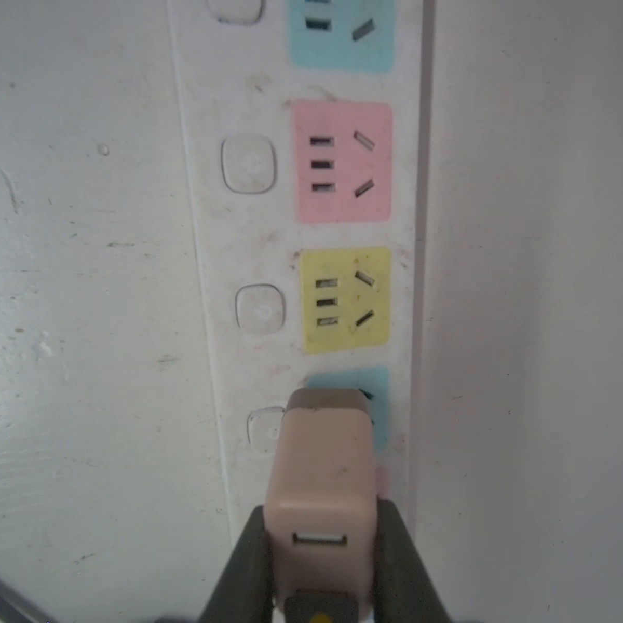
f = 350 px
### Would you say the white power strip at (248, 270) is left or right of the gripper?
Left

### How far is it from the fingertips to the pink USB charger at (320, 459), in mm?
~22mm

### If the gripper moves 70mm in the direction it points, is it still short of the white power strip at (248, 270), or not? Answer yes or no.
No

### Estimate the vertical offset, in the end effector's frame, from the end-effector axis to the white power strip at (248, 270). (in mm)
Up 49mm

